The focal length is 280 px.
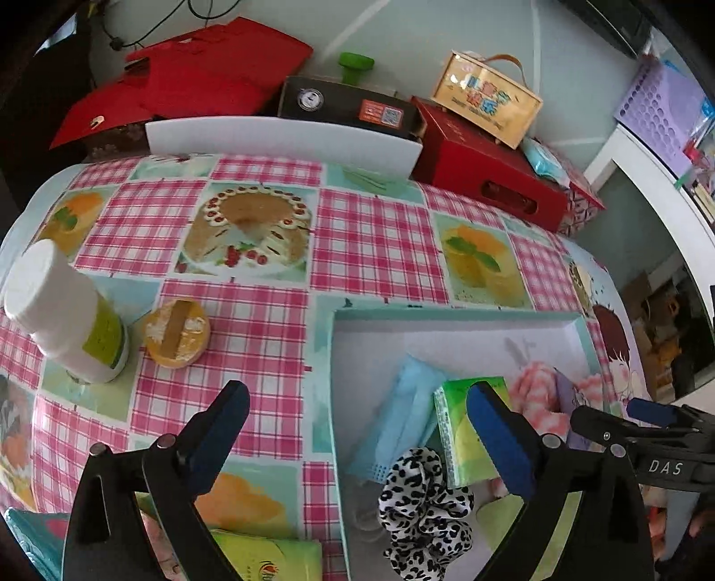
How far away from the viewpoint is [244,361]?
170mm

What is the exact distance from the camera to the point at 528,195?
1.343 ft

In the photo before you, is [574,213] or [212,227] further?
[574,213]

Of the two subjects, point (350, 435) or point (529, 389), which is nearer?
point (350, 435)

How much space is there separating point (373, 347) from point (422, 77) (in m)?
0.602

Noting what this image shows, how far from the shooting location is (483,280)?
0.851ft

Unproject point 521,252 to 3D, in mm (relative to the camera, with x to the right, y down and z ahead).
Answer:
(213, -71, 304)

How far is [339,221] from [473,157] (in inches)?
11.14

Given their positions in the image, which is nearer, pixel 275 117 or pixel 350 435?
pixel 350 435

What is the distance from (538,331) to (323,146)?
1.109 feet

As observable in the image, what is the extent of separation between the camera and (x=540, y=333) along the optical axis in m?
0.243

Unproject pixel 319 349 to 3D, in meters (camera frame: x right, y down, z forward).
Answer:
(-0.026, 0.029, 0.187)

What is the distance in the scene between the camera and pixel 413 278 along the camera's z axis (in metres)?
0.236

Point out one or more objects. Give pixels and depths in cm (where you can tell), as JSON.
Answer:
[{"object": "teal tray", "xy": [447, 313], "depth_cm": 19.5}, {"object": "leopard scrunchie", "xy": [425, 501], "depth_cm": 11.9}, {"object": "blue mask pack", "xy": [402, 416], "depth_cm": 15.5}, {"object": "green tissue pack", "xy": [460, 429], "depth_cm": 13.1}, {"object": "white bottle", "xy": [63, 322]}]

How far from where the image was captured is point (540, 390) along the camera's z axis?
171 mm

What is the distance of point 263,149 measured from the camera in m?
0.304

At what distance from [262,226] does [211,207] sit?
0.059 metres

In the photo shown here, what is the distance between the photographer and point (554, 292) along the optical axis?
0.291 metres
